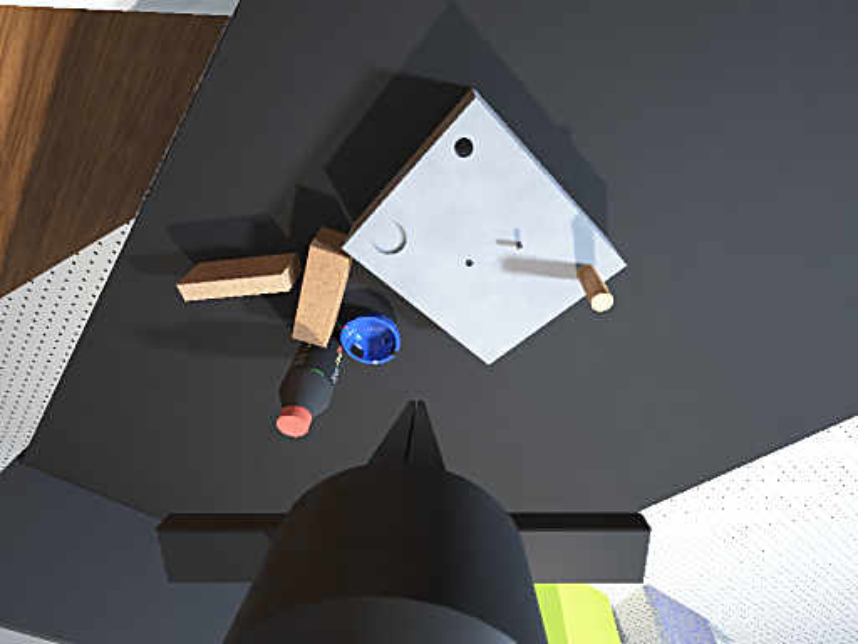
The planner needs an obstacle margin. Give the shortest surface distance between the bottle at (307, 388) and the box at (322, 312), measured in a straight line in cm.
around 0.6 cm
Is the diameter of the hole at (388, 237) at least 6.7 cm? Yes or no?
no
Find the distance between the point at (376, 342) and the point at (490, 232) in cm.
around 21.4 cm
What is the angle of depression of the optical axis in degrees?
around 55 degrees
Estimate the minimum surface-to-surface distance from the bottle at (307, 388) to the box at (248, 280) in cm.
around 7.5 cm
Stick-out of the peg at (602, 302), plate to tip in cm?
around 5.0 cm
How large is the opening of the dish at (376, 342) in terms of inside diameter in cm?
around 6.0 cm
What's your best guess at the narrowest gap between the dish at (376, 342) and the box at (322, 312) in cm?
around 1.1 cm
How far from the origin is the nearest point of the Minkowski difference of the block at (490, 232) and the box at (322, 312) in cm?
around 1.0 cm
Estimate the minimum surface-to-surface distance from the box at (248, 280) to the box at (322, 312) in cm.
around 1.1 cm
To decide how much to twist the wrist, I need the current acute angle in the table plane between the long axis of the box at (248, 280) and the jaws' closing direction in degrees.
around 6 degrees
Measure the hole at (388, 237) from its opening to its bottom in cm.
around 0.3 cm
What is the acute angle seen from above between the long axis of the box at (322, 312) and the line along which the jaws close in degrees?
around 69 degrees
